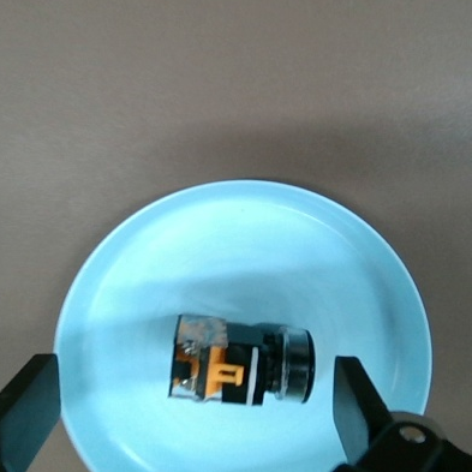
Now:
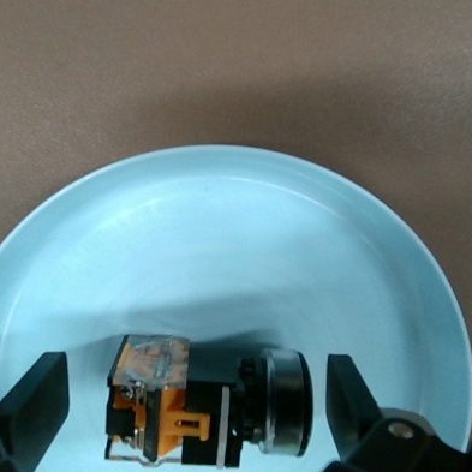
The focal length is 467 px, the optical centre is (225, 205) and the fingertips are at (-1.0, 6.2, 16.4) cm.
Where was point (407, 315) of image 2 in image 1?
[386, 307]
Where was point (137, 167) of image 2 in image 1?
[191, 194]
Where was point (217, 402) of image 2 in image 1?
[249, 357]
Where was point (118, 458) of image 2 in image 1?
[177, 396]
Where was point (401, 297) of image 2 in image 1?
[382, 294]
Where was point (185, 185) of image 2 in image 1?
[226, 207]
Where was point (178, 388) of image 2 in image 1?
[222, 347]
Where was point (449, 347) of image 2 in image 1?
[416, 332]
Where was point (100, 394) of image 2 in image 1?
[163, 352]
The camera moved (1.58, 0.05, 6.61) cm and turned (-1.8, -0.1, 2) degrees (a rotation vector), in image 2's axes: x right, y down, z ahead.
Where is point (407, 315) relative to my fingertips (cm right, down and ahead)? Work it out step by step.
In image 1: (386, 307)
Lens distortion: small
With the camera's turn undone = (386, 307) rotated by (1.8, 0.1, -2) degrees = (389, 286)
Parallax in y = 286 - 315 = -29 px
Pixels from centre = 286 - 205 = 81 px
Depth = (focal length · move down - pixels from centre · move ahead) / parallax = (467 · 0.05 - 81 · 6.61) / (-29) = (23.35 - 535.41) / (-29) = -512.06 / (-29) = 17.7 cm
Right of the camera = (x - centre x) · depth / focal length = (407 - 225) · 17.7 / 467 = 6.9 cm
Down from the camera = (y - centre y) · depth / focal length = (315 - 205) · 17.7 / 467 = 4.2 cm
From the fingertips = (right, down, depth) - fingertips = (6.9, 4.2, 17.7) - (-1.0, 6.2, 16.4) = (7.9, -2.0, 1.3) cm
Would the fingertips close on that exact spot? no
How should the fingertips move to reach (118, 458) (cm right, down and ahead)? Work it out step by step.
In image 1: (177, 396)
Lens distortion: small
With the camera's turn undone = (177, 396) rotated by (1.8, 0.1, -2) degrees = (185, 381)
Parallax in y = 381 - 458 = -77 px
Pixels from centre = 381 - 205 = 176 px
Depth = (focal length · move down - pixels from centre · move ahead) / parallax = (467 · 0.05 - 176 · 6.61) / (-77) = (23.35 - 1163.36) / (-77) = -1140.01 / (-77) = 14.8 cm
Right of the camera = (x - centre x) · depth / focal length = (118 - 225) · 14.8 / 467 = -3.4 cm
Down from the camera = (y - centre y) · depth / focal length = (458 - 205) · 14.8 / 467 = 8.0 cm
From the fingertips = (right, down, depth) - fingertips = (-3.4, 8.0, 14.8) - (-1.0, 6.2, 16.4) = (-2.4, 1.8, -1.6) cm
Would the fingertips close on that exact spot? maybe
